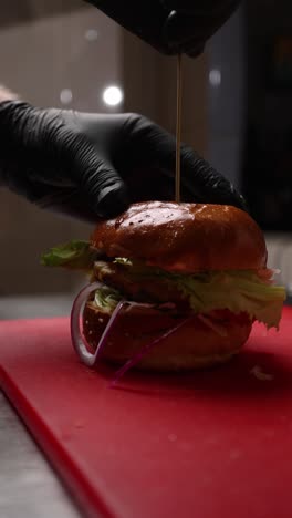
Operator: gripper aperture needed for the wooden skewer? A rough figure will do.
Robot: 3 mm.
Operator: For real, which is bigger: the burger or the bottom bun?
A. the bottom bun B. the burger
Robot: B
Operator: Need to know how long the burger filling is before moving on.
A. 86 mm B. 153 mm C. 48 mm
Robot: B
